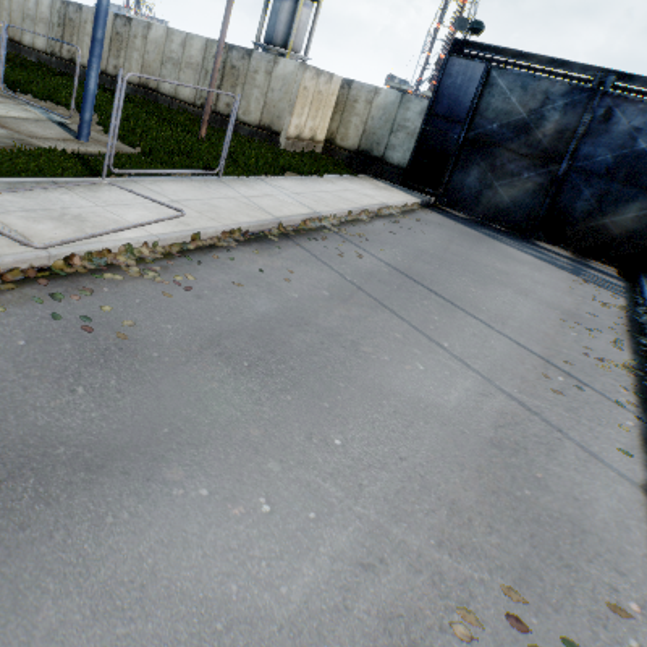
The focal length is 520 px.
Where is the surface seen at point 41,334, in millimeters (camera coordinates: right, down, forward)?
(-2902, 91, 5158)

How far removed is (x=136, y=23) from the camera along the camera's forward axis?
21997 millimetres

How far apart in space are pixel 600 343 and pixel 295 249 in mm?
6165

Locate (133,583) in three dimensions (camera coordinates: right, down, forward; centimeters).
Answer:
(-117, 155, 332)

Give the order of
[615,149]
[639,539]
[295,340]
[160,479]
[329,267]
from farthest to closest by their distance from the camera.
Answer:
[615,149]
[329,267]
[295,340]
[639,539]
[160,479]

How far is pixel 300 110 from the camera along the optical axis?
65.6 ft

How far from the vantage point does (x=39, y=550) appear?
3281 millimetres

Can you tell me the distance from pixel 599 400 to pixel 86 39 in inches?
1068

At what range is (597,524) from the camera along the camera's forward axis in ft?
17.7

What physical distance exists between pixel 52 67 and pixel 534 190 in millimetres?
24711

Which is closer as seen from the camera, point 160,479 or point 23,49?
point 160,479

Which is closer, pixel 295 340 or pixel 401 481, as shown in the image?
pixel 401 481

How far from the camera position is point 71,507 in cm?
361

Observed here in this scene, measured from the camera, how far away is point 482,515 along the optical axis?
497 cm

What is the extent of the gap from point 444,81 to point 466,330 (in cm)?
1477

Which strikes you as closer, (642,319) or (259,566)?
(259,566)

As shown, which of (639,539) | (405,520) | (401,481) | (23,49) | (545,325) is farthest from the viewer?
(23,49)

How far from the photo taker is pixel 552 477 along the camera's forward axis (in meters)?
5.86

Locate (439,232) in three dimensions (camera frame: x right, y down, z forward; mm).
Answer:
(3523, -2908, 16045)

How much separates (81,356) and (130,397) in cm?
76

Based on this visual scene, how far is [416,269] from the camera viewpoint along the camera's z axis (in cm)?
1150

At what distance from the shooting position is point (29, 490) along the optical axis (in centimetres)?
360

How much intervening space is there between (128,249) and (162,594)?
534 cm
